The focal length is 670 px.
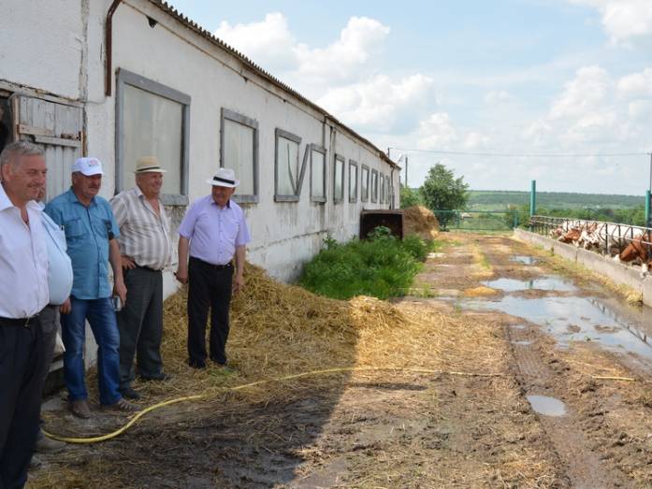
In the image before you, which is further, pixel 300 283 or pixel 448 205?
pixel 448 205

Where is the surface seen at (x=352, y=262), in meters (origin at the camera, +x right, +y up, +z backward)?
(0.57, -0.38, -14.47)

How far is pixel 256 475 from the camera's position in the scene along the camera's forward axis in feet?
13.8

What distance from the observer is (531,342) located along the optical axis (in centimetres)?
859

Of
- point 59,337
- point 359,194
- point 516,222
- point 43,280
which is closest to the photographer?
point 43,280

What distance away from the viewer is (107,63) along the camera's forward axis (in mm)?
6464

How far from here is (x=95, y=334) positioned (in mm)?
5236

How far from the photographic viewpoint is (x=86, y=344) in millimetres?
6192

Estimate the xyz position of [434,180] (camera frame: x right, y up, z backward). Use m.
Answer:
(9.25, 5.42, -57.07)

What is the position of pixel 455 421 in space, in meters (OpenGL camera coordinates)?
(1.02, -1.40, -5.28)

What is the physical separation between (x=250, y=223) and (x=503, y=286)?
6645mm

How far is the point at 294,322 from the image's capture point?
8.27 metres

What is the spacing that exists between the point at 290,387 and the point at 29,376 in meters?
3.22

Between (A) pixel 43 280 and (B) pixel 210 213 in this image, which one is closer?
(A) pixel 43 280

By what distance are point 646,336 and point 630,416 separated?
444 centimetres

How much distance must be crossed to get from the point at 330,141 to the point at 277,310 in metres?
10.0

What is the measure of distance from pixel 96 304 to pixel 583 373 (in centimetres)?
479

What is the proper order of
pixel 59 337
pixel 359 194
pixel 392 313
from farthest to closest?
pixel 359 194 > pixel 392 313 > pixel 59 337

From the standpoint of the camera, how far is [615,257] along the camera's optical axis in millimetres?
18702

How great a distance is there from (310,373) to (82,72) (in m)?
3.46

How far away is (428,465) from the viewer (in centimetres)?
435

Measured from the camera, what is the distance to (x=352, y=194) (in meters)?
21.5

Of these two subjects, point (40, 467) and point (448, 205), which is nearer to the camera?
point (40, 467)
